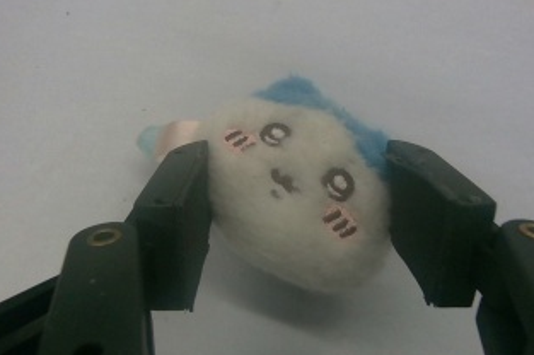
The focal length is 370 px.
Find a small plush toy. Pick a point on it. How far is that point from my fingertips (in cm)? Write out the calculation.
Where the fingertips would meet: at (300, 193), depth: about 11.2 cm
Small plush toy: at (297, 200), depth: about 9.1 cm
Forward = object depth - fingertip depth = 9.1 - 11.2 = -2.1 cm
Right of the fingertips: about -0.2 cm
Down from the fingertips: about 0.0 cm
Straight-line distance = sqrt(forward^2 + right^2 + down^2) = sqrt((-2.1)^2 + (-0.2)^2 + 0.0^2) = 2.1 cm
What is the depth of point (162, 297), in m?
0.074
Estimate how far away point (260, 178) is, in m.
0.093
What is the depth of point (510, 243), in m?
0.066
